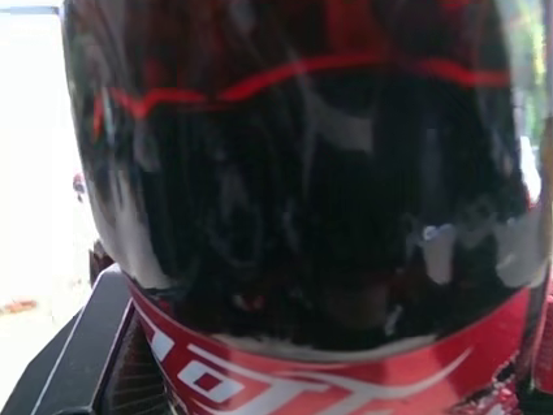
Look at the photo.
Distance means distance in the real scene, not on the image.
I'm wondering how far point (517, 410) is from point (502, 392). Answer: about 0.7 centimetres
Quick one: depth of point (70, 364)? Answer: about 6.0 centimetres
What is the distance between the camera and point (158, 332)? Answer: about 5.9 centimetres
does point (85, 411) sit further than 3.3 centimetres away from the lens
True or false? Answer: true
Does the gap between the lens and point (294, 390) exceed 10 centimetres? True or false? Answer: false
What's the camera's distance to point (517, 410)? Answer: about 6.6 centimetres
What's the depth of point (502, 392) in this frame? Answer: about 6.2 centimetres
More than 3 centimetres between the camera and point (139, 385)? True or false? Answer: true
